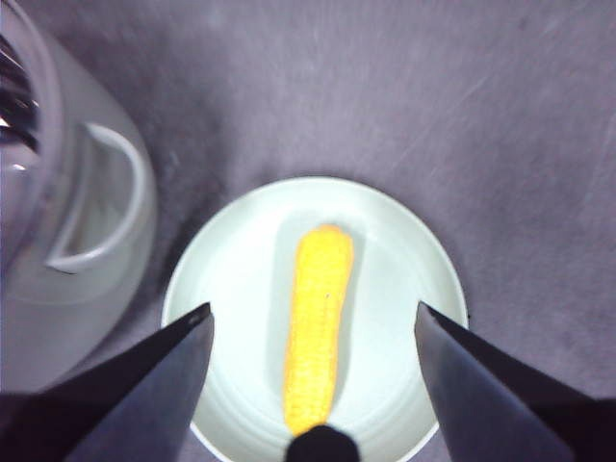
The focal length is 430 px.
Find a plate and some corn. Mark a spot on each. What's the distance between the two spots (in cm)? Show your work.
Plate: pixel (236, 265), depth ≈ 31.5 cm
Corn: pixel (323, 259), depth ≈ 28.0 cm
Offset across the image ≈ 6.3 cm
Depth offset = 31.5 - 28.0 = 3.5 cm
Total distance = √(offset across the image² + depth offset²) = √(6.3² + 3.5²) = 7.2 cm
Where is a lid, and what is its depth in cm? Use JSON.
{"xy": [17, 132], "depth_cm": 30.8}
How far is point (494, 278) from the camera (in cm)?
31.6
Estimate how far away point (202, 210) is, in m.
0.333
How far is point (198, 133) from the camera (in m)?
0.349
